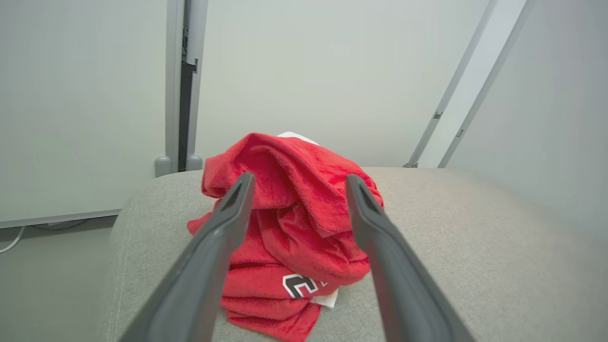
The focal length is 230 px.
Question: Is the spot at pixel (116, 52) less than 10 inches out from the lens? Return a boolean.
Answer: False

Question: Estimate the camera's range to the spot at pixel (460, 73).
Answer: Depth: 39.6 inches.

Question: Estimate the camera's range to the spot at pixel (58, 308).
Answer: 18.1 inches.

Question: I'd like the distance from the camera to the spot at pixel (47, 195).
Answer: Looks like 20.6 inches.

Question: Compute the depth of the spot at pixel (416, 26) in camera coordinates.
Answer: Around 30.6 inches.

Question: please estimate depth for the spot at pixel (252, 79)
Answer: Roughly 24.6 inches.

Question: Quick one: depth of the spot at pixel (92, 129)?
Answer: Its depth is about 19.9 inches.

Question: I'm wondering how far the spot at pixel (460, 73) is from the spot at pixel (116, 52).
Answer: It comes to 48.3 inches.

